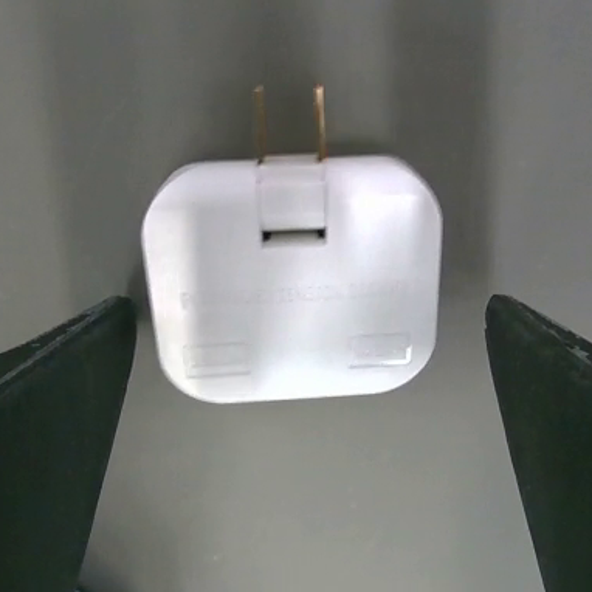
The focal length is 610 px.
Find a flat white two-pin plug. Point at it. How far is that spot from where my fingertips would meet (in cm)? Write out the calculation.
Where the fingertips would meet: pixel (310, 307), depth ≈ 14.9 cm
Flat white two-pin plug: pixel (292, 279), depth ≈ 13.5 cm
Ahead = object depth − fingertip depth = 13.5 − 14.9 = -1.4 cm
Right of the fingertips ≈ -0.4 cm
Down from the fingertips ≈ -0.8 cm
Straight-line distance = √(ahead² + right² + down²) = √((-1.4)² + (-0.4)² + (-0.8)²) = 1.7 cm
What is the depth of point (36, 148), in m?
0.134
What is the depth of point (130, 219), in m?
0.142
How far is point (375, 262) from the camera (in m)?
0.134
